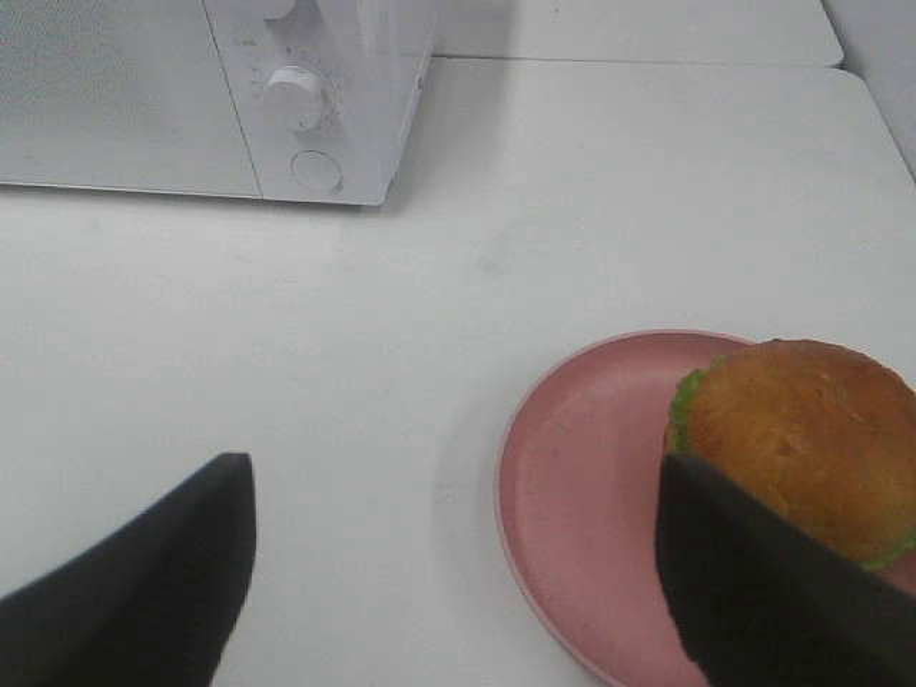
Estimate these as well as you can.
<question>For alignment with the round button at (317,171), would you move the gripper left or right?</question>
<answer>Left, that's it.</answer>
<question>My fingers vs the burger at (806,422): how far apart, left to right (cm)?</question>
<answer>That's 13.3 cm right.</answer>
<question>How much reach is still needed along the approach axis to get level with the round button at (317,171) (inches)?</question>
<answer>Approximately 16.4 in.</answer>
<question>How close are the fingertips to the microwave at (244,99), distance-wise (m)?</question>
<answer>Roughly 0.419 m.</answer>
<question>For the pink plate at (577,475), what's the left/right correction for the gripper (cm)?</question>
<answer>Probably 6.8 cm right.</answer>
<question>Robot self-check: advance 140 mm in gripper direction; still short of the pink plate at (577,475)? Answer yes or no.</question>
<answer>yes</answer>
